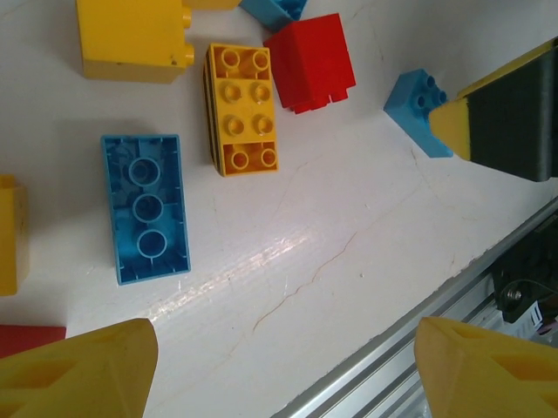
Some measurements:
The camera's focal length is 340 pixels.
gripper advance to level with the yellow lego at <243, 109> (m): 0.106
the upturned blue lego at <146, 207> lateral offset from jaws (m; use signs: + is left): 0.061
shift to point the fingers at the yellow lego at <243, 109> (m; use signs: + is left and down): 0.020, -0.043
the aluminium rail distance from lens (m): 0.332
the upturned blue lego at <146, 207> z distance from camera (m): 0.153
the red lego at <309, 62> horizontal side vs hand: right
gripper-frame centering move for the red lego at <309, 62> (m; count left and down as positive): -0.013, -0.064
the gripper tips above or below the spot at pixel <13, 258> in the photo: below
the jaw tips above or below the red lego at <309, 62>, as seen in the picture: below
